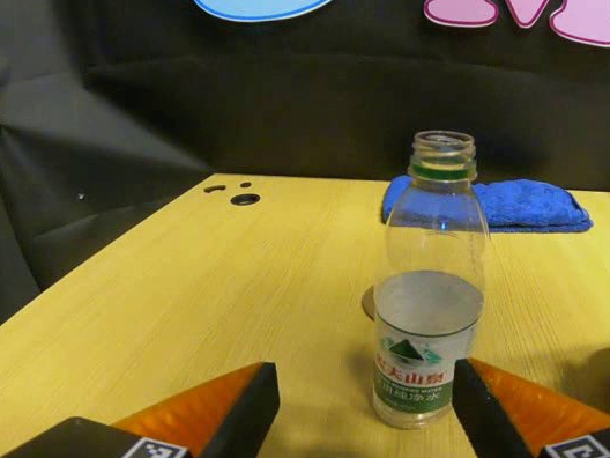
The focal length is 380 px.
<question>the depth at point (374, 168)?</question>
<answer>67.9 cm</answer>
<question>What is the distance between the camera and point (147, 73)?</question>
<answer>62.6 cm</answer>
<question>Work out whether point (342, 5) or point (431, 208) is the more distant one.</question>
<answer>point (342, 5)</answer>
